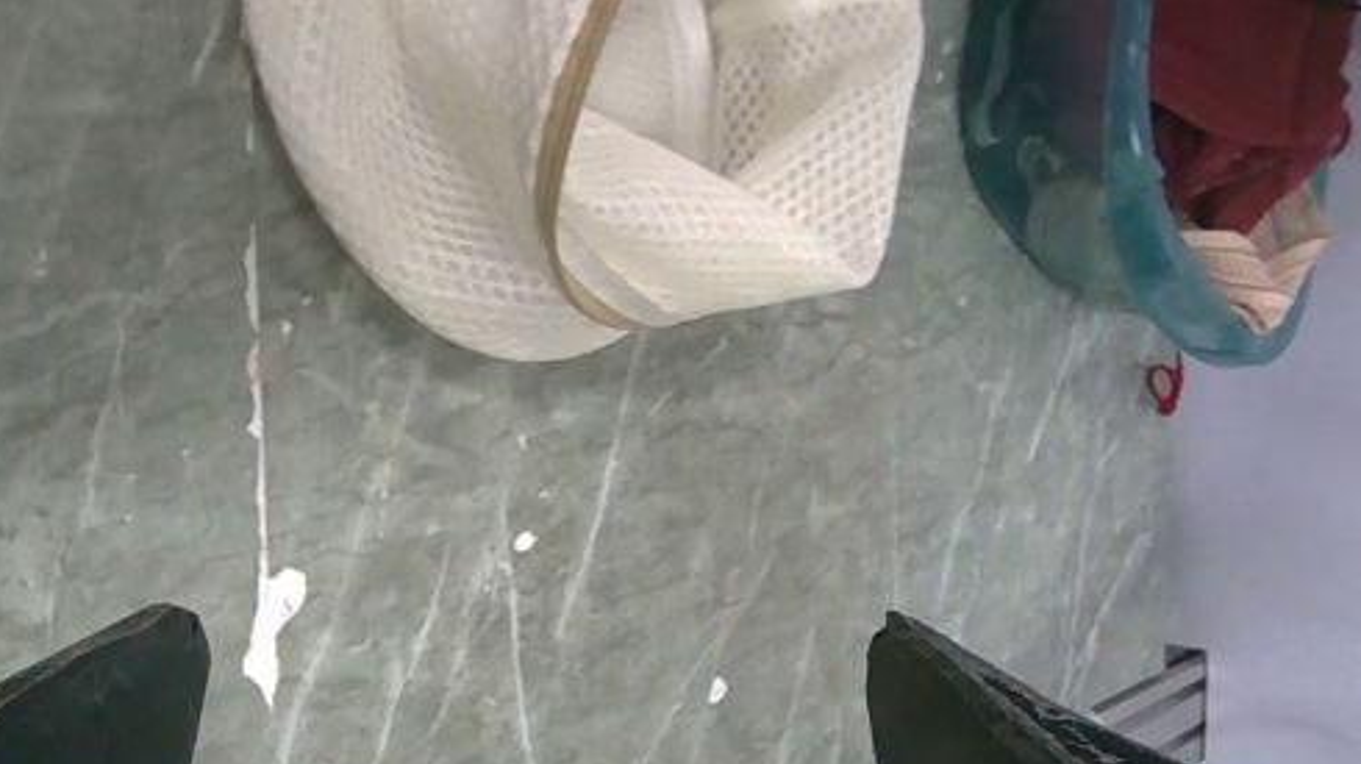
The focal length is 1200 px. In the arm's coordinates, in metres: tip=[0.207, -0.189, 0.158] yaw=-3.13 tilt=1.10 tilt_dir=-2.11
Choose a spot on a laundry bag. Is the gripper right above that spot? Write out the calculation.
Laundry bag: pixel (587, 31)
Spot straight below the gripper: (48, 553)
Gap right in the image ≈ 0.066 m
Gap up in the image ≈ 0.104 m
Image right, in the arm's axes = (cos(yaw), sin(yaw)) = (cos(-3.13), sin(-3.13)) = (-1.000, -0.012)
Image up, in the arm's axes = (-sin(yaw), cos(yaw)) = (0.012, -1.000)
Move = gap right × image right + gap up × image up = 0.066 × (-1.000, -0.012) + 0.104 × (0.012, -1.000) = (-0.065, -0.105) m
Goal = tip + move = (0.207, -0.189) + (-0.065, -0.105) = (0.142, -0.294) m
Length of the move = √((-0.065)² + (-0.105)²) = 0.123 m
Lined up (within 0.02 m)? 0.123 ≥ 0.02, so no
